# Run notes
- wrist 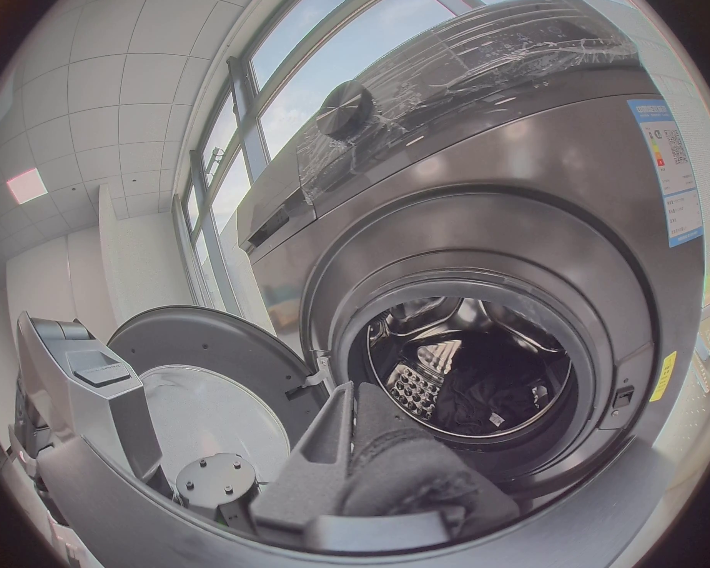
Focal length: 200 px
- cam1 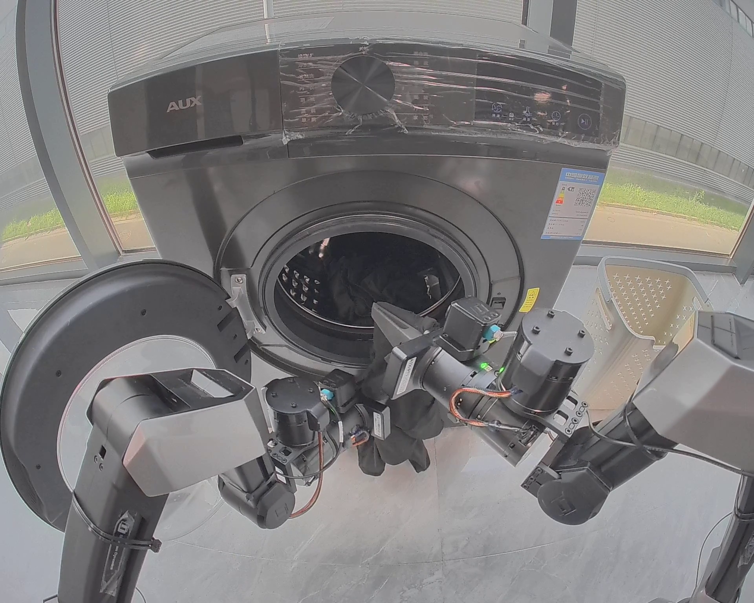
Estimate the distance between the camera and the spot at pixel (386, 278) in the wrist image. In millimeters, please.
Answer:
202 mm
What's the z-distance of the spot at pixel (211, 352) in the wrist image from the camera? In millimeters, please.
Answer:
238 mm
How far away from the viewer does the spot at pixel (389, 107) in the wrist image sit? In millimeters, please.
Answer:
134 mm
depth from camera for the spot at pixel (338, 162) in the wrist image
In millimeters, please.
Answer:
177 mm
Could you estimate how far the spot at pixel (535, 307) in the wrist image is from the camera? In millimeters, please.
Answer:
124 mm
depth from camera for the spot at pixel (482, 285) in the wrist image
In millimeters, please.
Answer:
146 mm
